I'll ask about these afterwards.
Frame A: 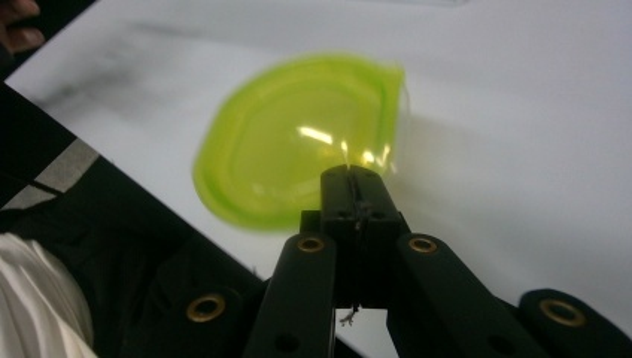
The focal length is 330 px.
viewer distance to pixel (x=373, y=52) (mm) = 256
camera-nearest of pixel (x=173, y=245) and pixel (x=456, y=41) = pixel (x=456, y=41)
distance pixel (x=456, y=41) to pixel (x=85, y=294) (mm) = 375
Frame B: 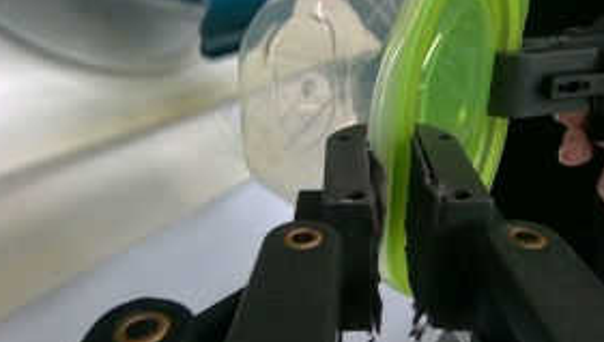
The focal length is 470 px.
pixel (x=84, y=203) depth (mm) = 360
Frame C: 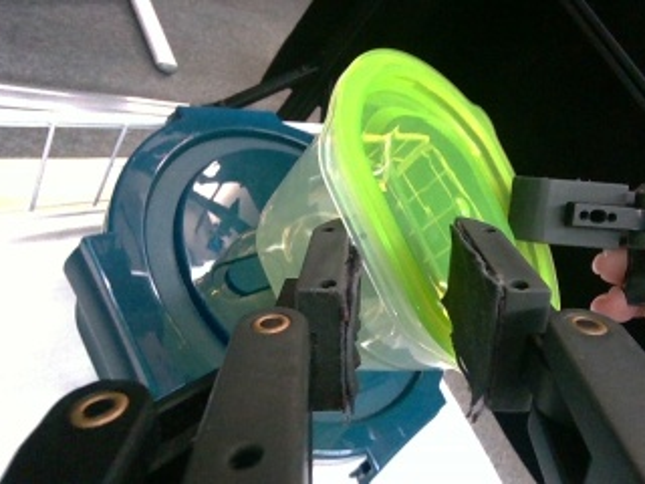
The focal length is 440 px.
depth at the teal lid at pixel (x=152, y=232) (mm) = 143
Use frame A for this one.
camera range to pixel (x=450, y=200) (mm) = 175
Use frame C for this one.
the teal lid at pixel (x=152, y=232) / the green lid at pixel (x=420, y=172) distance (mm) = 102
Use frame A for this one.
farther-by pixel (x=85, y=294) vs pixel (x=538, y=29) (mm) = 78
